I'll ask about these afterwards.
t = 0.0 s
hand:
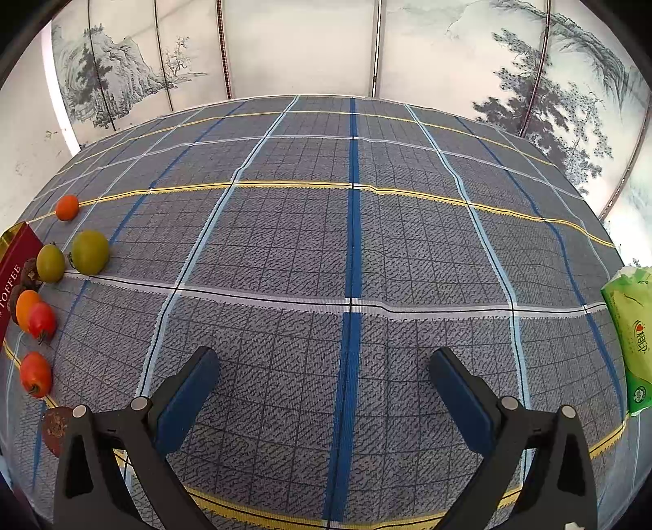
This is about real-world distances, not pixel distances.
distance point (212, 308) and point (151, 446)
0.091 m
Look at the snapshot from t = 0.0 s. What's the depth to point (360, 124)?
0.287 m
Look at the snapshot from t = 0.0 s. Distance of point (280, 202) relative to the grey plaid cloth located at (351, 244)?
0.066 m
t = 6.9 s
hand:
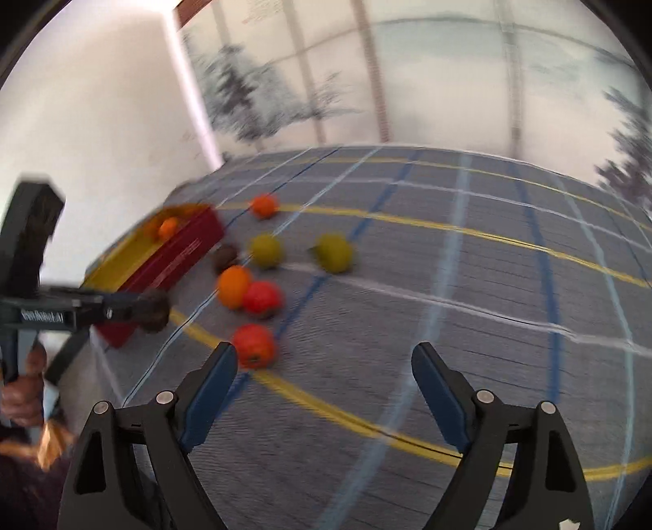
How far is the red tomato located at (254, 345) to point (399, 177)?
0.344 m
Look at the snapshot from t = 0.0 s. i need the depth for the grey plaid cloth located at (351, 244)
0.155 m
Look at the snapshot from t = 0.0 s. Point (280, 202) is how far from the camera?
0.181 m
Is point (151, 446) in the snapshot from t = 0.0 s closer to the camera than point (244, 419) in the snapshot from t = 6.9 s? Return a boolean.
true
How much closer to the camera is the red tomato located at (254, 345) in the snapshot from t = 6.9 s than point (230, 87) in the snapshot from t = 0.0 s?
0.485 m
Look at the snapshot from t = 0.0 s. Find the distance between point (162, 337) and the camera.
0.116 m
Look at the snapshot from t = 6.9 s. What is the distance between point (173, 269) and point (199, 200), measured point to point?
0.312 m
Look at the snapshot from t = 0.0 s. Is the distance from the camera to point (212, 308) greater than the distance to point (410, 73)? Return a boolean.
false
